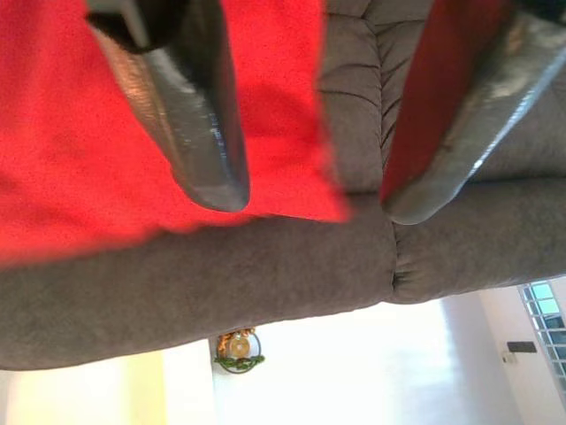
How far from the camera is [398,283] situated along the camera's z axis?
659 millimetres

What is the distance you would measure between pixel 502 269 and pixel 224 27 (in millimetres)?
760

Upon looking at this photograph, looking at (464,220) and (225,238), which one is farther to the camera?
(464,220)

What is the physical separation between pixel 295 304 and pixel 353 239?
0.480 feet

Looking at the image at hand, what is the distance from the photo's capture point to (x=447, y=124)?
0.063 m

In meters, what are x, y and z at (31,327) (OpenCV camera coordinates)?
(-0.347, 0.151, 0.471)

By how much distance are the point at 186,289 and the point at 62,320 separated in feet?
0.555

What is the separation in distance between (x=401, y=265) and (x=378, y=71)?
0.367 meters

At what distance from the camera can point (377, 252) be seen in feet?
2.027

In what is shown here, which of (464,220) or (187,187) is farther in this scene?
(464,220)

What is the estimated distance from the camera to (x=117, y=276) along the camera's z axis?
491mm

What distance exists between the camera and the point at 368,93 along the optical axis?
2.127 feet

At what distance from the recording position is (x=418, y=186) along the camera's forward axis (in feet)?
0.256

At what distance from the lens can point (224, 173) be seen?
0.071 metres

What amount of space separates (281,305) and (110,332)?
0.253 m

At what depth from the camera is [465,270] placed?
0.652 meters

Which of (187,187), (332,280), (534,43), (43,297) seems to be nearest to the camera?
(534,43)

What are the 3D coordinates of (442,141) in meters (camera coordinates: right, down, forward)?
(0.029, -0.014, 0.065)

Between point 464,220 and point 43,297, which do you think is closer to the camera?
point 43,297

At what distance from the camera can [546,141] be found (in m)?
0.716

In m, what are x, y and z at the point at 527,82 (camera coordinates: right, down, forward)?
(0.038, -0.021, 0.054)

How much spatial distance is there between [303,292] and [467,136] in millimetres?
527

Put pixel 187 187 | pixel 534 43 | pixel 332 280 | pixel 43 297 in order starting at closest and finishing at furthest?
pixel 534 43 < pixel 187 187 < pixel 43 297 < pixel 332 280
